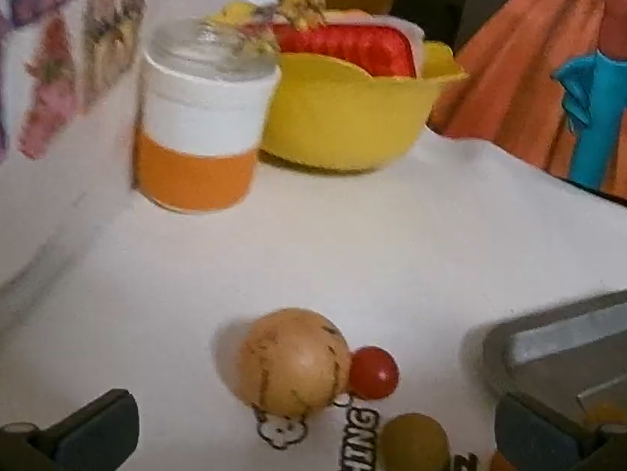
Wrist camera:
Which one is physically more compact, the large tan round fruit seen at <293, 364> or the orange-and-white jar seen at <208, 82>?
The large tan round fruit.
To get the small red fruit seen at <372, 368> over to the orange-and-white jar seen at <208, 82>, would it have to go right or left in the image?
Left.
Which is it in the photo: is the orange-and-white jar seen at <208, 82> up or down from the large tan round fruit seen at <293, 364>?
Up.
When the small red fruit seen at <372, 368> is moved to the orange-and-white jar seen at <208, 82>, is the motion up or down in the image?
Up.
